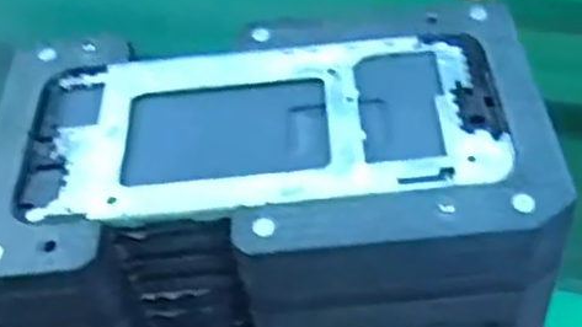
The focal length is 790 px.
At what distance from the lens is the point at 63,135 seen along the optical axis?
0.279m

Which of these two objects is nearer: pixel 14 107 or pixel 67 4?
pixel 14 107

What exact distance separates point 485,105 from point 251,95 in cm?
8.3

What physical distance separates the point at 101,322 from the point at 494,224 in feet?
0.421

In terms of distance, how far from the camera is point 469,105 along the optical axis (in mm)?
267

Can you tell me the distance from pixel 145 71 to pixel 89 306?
0.092m

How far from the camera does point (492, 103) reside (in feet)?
0.871

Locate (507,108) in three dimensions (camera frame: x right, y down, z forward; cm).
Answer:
(7.2, -1.8, 25.7)

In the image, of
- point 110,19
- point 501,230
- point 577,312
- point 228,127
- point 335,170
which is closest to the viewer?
point 501,230

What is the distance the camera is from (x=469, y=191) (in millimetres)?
236

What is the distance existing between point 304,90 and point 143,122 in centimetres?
5.8

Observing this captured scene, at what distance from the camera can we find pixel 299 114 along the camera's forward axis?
0.915ft

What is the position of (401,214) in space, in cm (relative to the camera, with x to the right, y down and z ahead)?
(3.3, 1.5, 23.4)

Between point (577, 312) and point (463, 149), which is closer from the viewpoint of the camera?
point (463, 149)

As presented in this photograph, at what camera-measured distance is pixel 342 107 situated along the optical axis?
273mm

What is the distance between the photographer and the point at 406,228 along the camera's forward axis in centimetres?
23.0

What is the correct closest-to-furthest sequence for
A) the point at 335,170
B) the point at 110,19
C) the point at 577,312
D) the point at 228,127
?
the point at 335,170 < the point at 228,127 < the point at 577,312 < the point at 110,19

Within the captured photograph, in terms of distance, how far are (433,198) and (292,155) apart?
58mm

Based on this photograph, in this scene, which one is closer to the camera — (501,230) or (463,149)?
(501,230)

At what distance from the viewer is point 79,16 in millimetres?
899

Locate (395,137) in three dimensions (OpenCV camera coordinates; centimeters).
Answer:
(3.6, -0.9, 26.6)

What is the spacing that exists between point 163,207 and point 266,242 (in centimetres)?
3.8

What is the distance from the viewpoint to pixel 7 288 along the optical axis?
0.239 m
